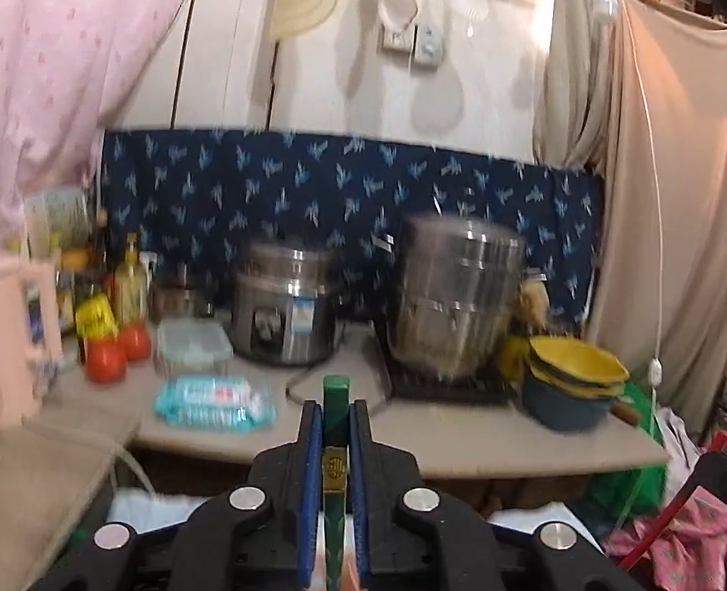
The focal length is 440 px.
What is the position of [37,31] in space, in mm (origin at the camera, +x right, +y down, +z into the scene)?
(-685, -573, 625)

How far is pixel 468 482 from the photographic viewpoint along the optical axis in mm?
837

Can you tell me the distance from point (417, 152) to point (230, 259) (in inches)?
22.89

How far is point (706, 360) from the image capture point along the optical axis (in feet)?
3.557

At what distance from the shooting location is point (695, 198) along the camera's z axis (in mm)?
1020

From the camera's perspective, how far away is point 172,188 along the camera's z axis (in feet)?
3.599

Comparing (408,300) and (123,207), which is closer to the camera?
(408,300)

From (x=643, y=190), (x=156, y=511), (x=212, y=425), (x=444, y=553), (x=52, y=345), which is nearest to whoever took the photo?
(x=444, y=553)

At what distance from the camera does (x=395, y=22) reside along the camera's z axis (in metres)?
0.924

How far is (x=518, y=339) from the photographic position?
3.376ft

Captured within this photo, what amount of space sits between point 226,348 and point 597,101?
1185 millimetres

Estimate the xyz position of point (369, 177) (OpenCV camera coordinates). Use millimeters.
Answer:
(17, -305, 1121)

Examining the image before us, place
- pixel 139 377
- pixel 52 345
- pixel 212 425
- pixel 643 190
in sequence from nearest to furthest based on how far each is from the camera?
pixel 52 345 → pixel 212 425 → pixel 139 377 → pixel 643 190

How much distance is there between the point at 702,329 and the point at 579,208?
22.55 inches

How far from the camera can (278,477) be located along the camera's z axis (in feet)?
0.286

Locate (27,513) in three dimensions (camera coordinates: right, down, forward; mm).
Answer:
(-386, 257, 357)

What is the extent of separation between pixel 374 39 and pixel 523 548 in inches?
52.11

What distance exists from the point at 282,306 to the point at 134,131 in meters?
0.671

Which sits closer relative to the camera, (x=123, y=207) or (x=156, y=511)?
(x=156, y=511)

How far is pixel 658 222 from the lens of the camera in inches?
38.70

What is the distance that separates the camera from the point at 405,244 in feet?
2.954

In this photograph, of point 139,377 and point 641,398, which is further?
point 641,398

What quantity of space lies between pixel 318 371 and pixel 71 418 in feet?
1.762
